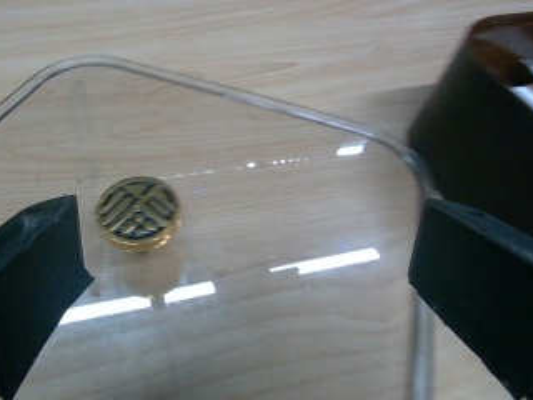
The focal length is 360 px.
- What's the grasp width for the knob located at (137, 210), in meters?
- It measures about 0.032 meters.
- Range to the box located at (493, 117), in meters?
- It's 0.159 meters away.
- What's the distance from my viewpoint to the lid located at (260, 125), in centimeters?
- Somewhere near 22.3 centimeters.
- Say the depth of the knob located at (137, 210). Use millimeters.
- It's roughly 142 millimeters from the lens.
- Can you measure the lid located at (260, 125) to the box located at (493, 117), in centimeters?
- Close to 11.5 centimeters.
